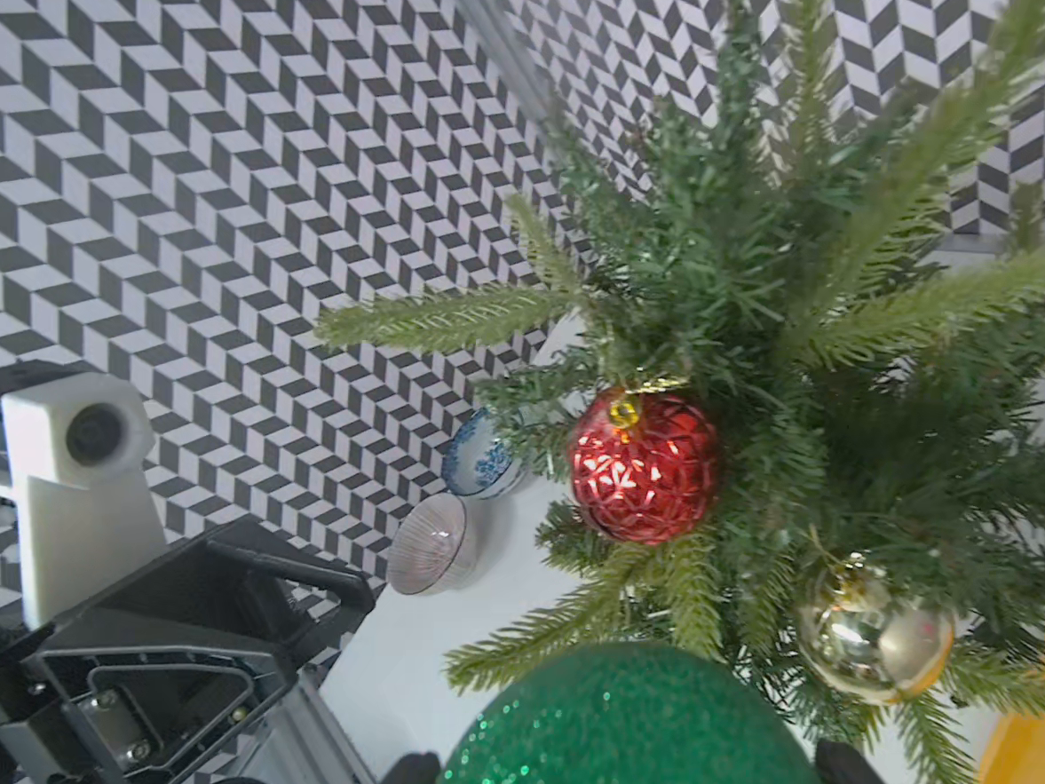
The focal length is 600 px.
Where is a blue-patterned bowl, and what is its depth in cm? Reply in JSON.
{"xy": [478, 467], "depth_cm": 74.2}
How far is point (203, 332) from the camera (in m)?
0.62
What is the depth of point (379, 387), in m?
0.77
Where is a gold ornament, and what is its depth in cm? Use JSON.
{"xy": [876, 637], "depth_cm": 20.9}
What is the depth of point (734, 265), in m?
0.17
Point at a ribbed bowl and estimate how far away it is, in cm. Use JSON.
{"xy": [442, 546], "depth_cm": 69.3}
